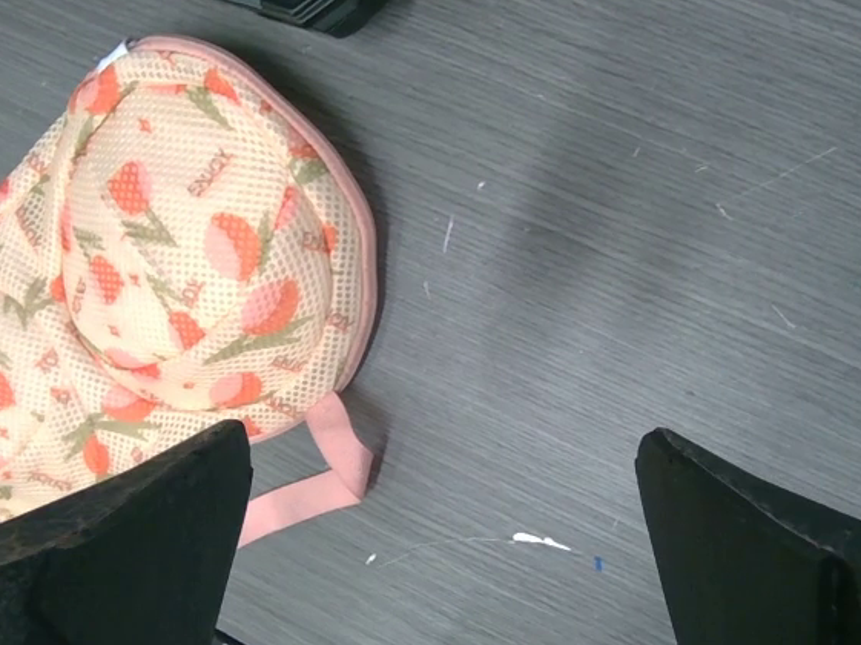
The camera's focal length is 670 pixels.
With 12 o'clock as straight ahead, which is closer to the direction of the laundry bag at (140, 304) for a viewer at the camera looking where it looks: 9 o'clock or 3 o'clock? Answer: 9 o'clock
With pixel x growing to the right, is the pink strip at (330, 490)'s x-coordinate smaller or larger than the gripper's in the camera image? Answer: smaller
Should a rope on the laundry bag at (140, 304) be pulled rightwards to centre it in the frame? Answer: yes
